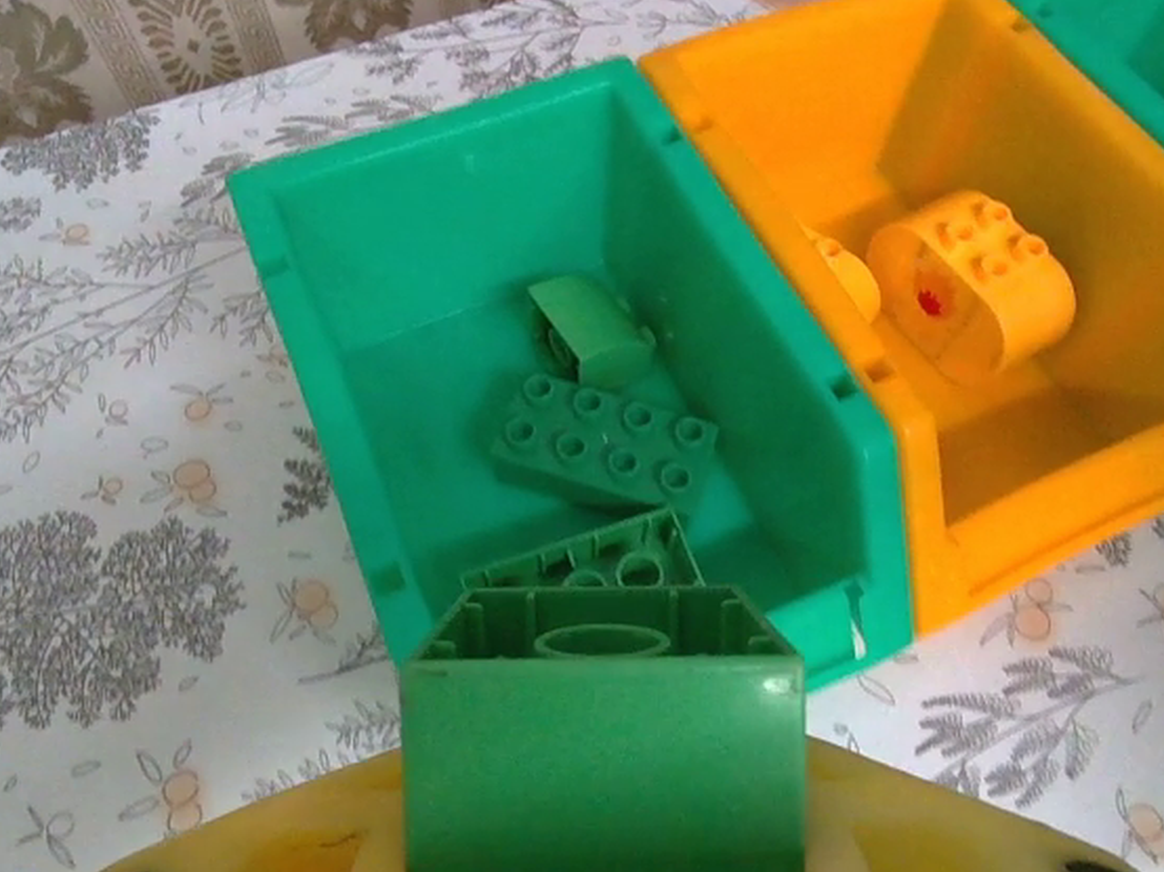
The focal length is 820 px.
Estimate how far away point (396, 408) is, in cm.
27.1
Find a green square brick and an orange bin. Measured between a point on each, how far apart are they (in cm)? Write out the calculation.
Green square brick: at (597, 814), depth ~ 6.3 cm
Orange bin: at (1091, 478), depth ~ 22.1 cm
Offset across the image ~ 13.8 cm
Depth offset = 22.1 - 6.3 = 15.8 cm
Distance = sqrt(offset across the image**2 + depth offset**2) = sqrt(13.8**2 + 15.8**2) = 21.0 cm
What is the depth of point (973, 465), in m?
0.267
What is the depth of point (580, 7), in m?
0.366
